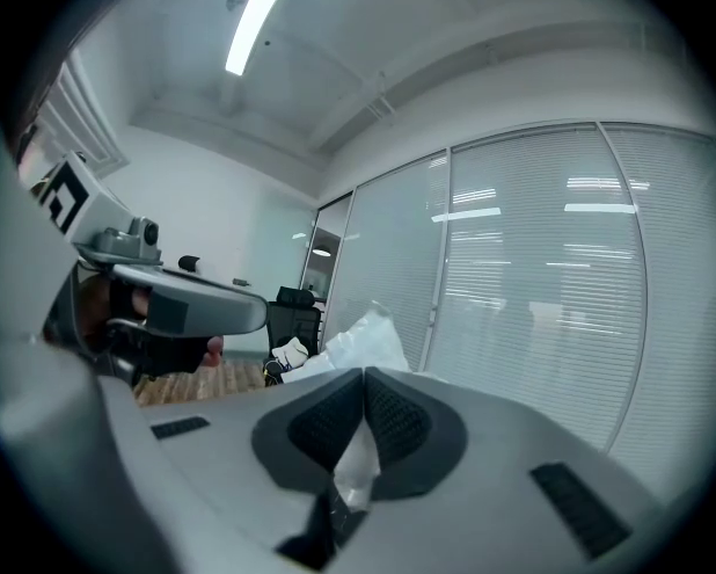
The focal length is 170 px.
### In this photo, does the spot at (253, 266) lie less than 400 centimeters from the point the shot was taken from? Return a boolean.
true

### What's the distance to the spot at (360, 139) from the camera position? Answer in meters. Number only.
1.944

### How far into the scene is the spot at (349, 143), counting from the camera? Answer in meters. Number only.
2.180

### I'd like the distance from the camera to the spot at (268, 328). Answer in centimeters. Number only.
127.2

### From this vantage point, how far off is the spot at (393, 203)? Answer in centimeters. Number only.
134.1

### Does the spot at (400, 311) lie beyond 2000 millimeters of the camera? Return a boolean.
false

